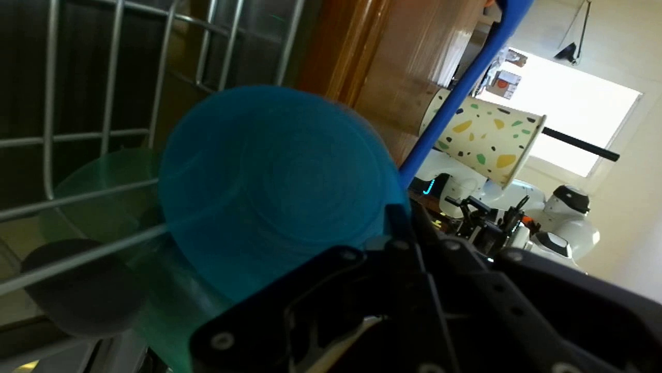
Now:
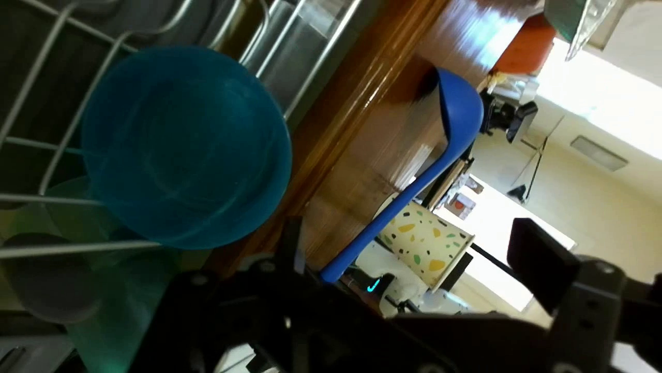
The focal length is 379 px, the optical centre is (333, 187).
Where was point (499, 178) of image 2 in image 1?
[544, 43]
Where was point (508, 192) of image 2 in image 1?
[555, 56]
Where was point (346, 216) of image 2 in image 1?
[393, 131]
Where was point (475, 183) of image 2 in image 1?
[517, 55]
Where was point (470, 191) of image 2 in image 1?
[513, 66]
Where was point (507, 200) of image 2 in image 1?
[555, 65]
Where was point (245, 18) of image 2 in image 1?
out of view
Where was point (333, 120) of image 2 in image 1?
[352, 18]
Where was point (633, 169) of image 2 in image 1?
out of view
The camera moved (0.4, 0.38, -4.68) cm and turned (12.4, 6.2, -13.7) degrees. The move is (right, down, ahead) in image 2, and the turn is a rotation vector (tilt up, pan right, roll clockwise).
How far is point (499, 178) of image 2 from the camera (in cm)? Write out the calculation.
Match in image 1: (544, 43)
Lens distortion: small
Without the rotation = (544, 43) rotated by (-12.4, -6.2, 13.7) degrees = (502, 179)
Shift in x = 502 - 499 = 3 px, too small to triangulate
Depth by eye: about 398.8 cm
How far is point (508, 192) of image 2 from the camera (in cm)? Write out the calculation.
Match in image 1: (555, 56)
Lens distortion: small
Without the rotation = (555, 56) rotated by (-12.4, -6.2, 13.7) degrees = (510, 192)
Shift in x = 510 - 508 = 2 px, too small to triangulate
Depth by eye: about 393.0 cm
